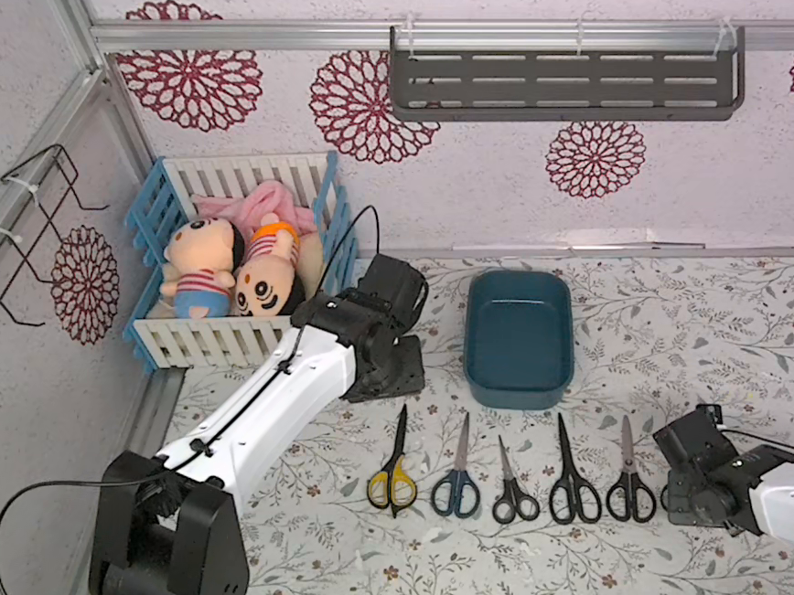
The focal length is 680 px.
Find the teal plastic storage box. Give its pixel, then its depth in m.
(519, 332), 1.112 m
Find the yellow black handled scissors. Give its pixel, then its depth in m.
(392, 488), 0.950 m
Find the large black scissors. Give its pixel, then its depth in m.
(574, 498), 0.935 m
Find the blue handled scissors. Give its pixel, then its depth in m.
(456, 493), 0.949 m
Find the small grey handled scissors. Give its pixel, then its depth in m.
(528, 507), 0.932 m
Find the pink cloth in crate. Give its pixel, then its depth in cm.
(273, 197), 110.8 cm
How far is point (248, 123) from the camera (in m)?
1.083
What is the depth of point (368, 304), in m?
0.689
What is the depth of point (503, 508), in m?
0.933
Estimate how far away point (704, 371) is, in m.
1.083
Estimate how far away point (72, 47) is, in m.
0.934
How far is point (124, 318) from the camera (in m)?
1.037
